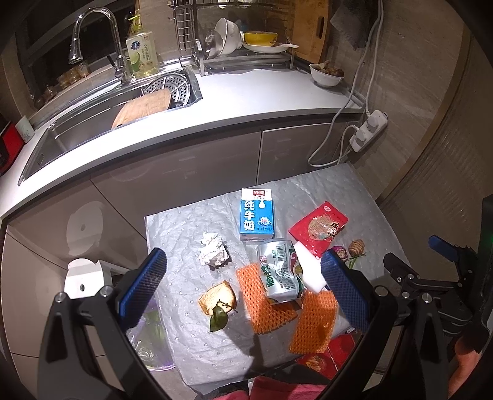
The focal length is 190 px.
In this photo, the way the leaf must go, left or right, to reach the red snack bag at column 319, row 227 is right.
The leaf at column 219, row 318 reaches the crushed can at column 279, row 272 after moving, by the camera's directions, 101 millimeters to the right, 90 millimeters up and 7 millimeters forward.
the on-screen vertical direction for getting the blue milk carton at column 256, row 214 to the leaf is down
